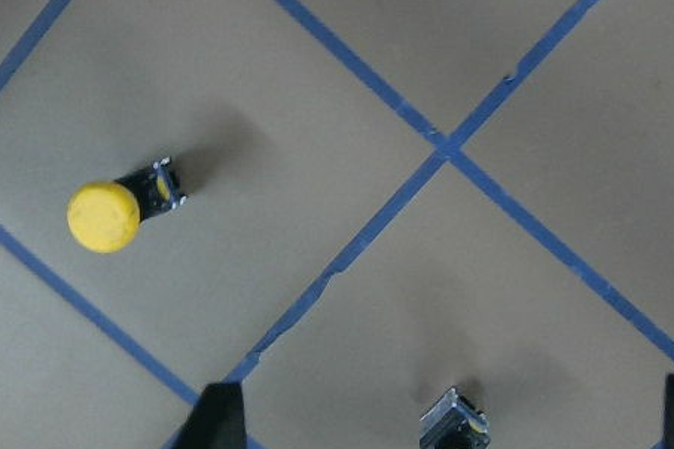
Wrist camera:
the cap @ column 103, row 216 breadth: 3.8 cm
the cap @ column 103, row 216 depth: 36.7 cm
